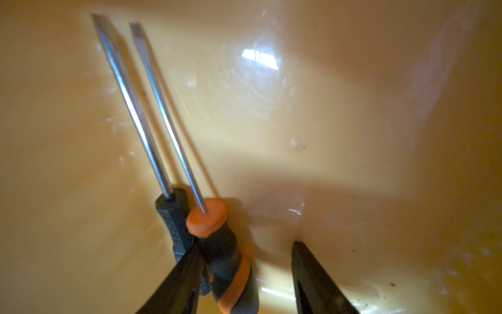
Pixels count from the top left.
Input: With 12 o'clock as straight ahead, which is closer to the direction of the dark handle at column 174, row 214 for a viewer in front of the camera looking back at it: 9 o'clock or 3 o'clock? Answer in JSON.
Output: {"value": "3 o'clock"}
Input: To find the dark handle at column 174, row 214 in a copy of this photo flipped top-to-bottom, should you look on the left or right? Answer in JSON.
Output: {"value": "left"}
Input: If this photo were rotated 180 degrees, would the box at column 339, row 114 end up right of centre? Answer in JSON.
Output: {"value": "no"}
